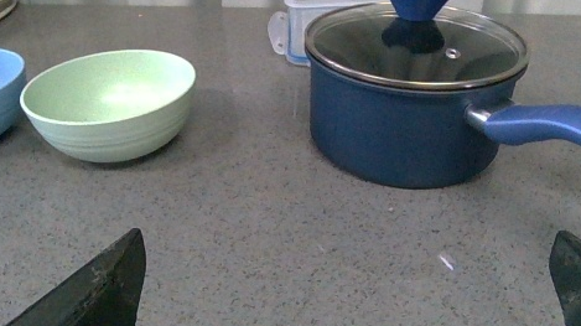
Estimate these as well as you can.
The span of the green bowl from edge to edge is twelve centimetres.
